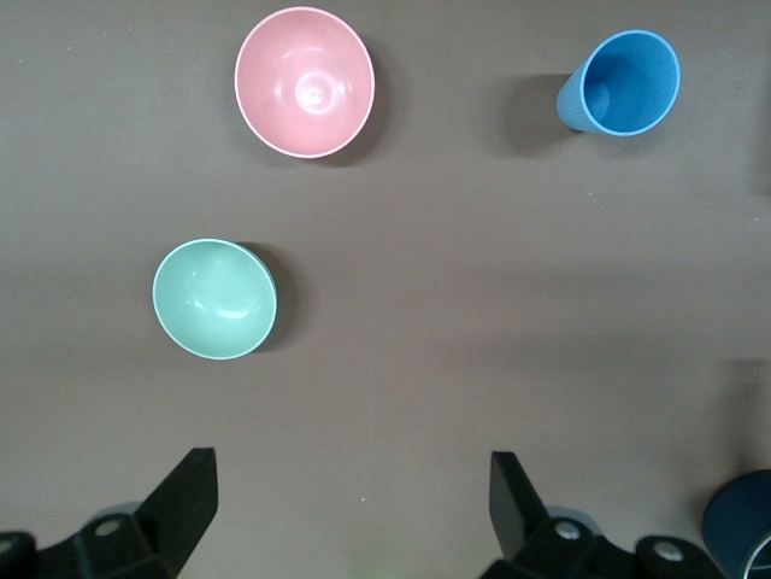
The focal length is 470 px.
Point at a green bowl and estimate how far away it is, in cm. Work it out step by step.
Position in the image: (215, 300)
Opposite edges: (153, 299), (276, 299)
Span in the image = 276 - 153 = 123 px
Real span ≈ 13.0 cm
Distance = focal length * real span / span in the image = 470 * 13.0 / 123 = 49.7 cm
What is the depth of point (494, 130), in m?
0.498
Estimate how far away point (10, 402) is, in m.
0.596
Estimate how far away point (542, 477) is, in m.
0.596
